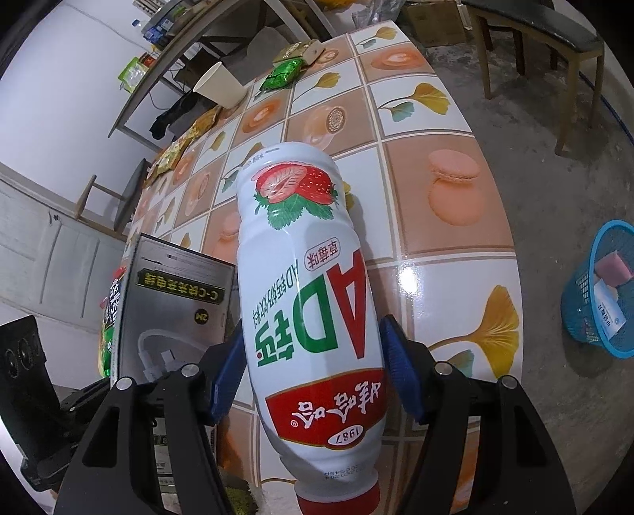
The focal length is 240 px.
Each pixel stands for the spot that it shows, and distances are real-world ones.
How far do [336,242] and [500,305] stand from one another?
0.322ft

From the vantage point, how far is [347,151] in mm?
179

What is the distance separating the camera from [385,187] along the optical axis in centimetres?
15.1

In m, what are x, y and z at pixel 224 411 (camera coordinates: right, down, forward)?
(-0.032, 0.052, 0.069)

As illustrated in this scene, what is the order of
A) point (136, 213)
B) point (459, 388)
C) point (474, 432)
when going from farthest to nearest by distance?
point (136, 213)
point (474, 432)
point (459, 388)

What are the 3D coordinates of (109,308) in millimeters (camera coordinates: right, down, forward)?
(-255, 57, 220)

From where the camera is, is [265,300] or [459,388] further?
[265,300]

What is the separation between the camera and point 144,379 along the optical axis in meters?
0.117

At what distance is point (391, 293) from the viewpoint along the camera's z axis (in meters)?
0.127

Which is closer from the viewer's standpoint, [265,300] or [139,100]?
[265,300]

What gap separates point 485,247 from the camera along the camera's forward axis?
0.377ft

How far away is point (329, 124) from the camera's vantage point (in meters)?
0.205

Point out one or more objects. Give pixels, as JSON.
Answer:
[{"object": "cluttered shelf", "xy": [158, 47]}]

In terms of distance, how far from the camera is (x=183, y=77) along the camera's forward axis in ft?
4.205

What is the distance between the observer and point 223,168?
0.937ft

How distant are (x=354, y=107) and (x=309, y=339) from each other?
0.214m

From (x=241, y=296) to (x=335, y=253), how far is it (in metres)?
0.044
